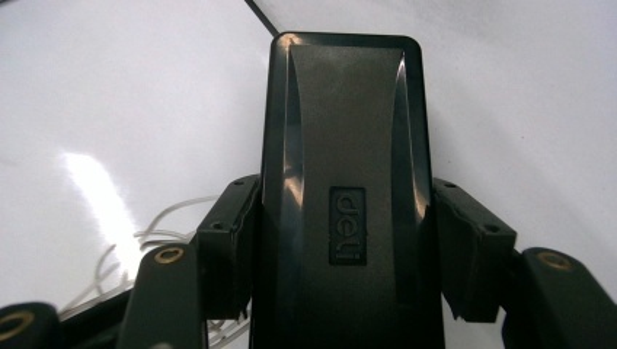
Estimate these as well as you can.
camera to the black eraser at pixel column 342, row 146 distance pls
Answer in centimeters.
8
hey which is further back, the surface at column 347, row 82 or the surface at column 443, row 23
surface at column 443, row 23
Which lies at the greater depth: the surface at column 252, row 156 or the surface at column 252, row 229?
surface at column 252, row 156
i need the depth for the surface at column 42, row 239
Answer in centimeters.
12
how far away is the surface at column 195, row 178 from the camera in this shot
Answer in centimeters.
13
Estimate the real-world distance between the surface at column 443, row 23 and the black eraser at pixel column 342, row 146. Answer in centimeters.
12
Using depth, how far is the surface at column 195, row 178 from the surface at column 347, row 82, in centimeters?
7
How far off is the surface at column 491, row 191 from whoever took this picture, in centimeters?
13
